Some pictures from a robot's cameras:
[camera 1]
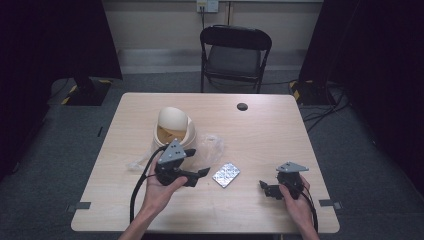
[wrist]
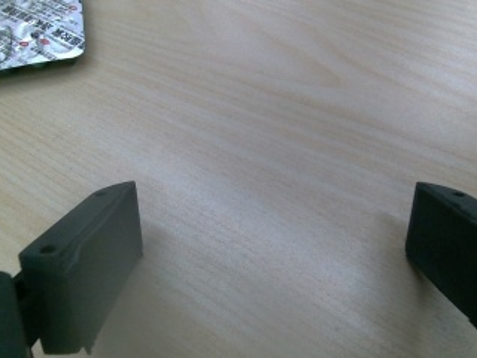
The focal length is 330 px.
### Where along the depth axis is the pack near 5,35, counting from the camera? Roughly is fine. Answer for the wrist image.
Maybe 14 cm.

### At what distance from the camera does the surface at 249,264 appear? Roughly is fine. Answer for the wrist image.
Somewhere near 10 cm.

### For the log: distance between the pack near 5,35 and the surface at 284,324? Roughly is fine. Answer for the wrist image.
My estimate is 16 cm.

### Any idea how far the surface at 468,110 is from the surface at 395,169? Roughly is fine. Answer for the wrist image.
Best guess: 4 cm.

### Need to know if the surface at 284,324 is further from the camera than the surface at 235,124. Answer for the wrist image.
no

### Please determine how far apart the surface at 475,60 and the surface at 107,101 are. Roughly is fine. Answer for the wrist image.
About 16 cm, straight-line.

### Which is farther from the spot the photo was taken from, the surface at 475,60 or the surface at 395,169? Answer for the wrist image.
The surface at 475,60.

